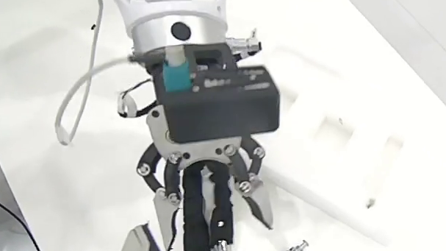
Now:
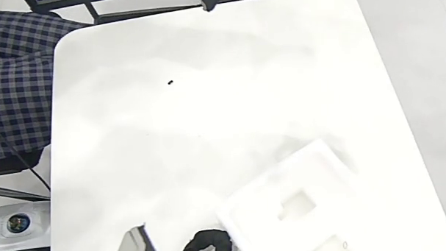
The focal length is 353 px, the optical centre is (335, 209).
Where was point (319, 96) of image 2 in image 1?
[257, 3]
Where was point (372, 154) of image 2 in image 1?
[331, 42]
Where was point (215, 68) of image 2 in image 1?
hidden
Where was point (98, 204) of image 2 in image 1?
[67, 169]
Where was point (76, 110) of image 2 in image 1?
out of view
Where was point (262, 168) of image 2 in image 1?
hidden
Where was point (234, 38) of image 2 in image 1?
out of view
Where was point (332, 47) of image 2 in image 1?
out of view
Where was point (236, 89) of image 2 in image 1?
hidden
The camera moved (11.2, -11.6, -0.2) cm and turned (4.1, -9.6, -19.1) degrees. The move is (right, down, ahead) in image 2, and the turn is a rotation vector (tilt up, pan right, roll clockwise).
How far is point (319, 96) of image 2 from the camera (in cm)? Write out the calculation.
Same point in image 1: (257, 3)
Lens distortion: too large to triangulate
Depth ≈ 62.2 cm
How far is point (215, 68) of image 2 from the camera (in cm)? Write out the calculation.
Same point in image 1: hidden, so can't triangulate
Depth ≈ 63.4 cm
